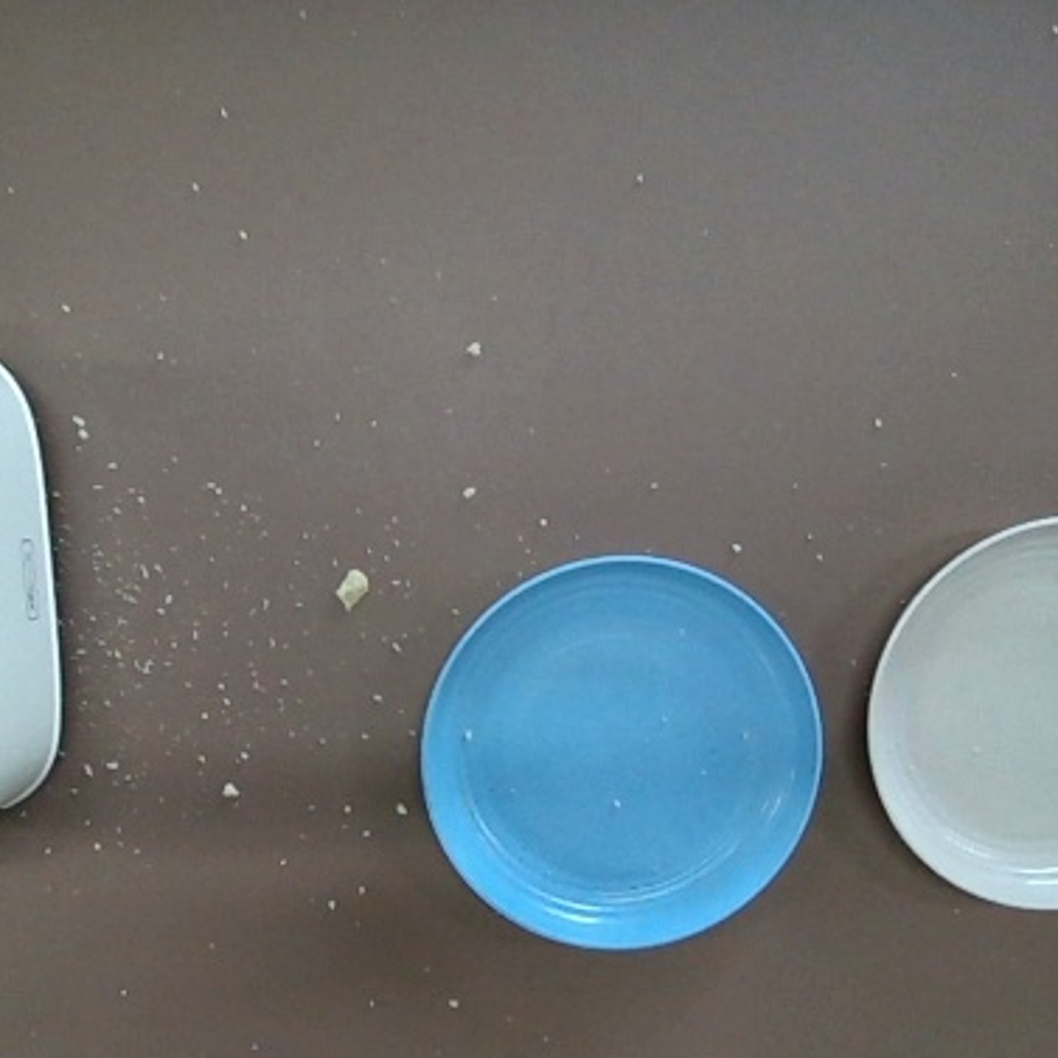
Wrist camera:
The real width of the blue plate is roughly 196 millimeters.
